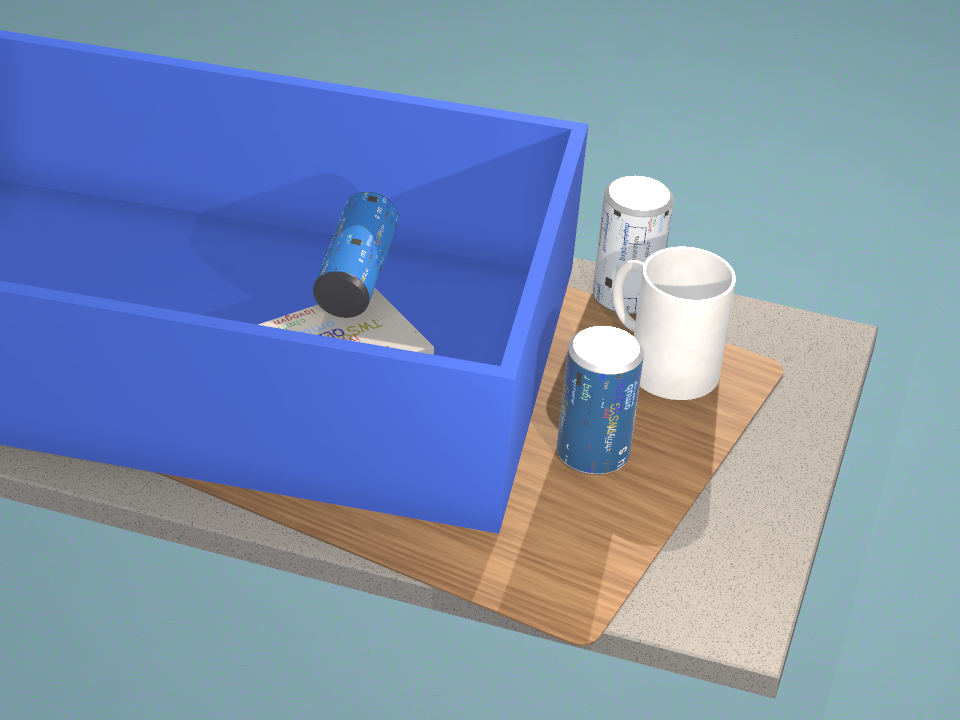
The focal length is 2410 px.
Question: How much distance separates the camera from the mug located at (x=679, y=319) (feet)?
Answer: About 7.1 ft from the camera.

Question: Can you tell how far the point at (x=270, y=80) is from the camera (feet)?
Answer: Depth: 7.5 ft.

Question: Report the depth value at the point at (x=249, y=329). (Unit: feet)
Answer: Approximately 6.5 ft.

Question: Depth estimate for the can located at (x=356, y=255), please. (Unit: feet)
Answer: Somewhere near 7.2 ft.

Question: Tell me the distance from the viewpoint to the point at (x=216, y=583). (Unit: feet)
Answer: Close to 9.5 ft.

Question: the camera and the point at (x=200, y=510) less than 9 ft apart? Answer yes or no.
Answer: yes

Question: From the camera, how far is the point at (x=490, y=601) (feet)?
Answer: I'd estimate 6.6 ft.

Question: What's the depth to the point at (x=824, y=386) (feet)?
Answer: 7.4 ft from the camera.

